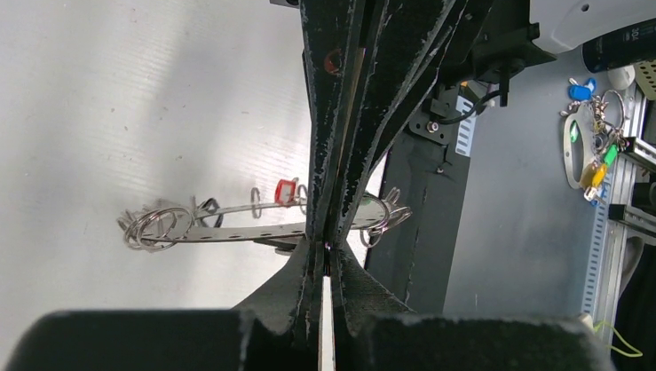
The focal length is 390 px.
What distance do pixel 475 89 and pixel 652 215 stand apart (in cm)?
52.7

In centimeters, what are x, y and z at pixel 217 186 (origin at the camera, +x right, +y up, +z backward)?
(-10.0, -0.1, -35.1)

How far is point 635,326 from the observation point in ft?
2.492

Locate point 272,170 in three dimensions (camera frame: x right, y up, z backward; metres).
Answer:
(-0.053, 0.014, -0.376)

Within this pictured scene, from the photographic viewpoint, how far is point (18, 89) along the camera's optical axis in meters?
0.283

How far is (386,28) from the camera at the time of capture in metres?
0.094

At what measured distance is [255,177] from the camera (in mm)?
368

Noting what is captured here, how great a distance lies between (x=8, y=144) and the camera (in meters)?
0.280

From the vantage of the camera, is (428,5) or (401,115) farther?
(401,115)

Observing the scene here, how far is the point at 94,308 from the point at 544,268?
59.8 centimetres

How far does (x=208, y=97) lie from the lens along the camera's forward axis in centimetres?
34.7

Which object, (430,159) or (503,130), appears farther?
(503,130)

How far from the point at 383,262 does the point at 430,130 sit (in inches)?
6.51

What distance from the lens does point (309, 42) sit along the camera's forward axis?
0.099 metres

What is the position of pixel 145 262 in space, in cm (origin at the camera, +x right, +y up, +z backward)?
(-15.4, -6.5, -32.2)

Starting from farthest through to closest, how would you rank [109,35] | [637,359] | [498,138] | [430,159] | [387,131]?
[637,359] > [498,138] > [430,159] > [109,35] > [387,131]

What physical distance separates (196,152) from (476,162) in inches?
14.09

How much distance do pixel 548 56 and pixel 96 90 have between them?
39.8 cm

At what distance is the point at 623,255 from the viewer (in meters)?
0.711

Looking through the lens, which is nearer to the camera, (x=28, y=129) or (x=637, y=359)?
(x=28, y=129)

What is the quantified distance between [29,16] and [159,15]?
90 mm

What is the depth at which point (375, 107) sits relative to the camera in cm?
10.2

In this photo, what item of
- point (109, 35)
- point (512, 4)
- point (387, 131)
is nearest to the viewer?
point (387, 131)
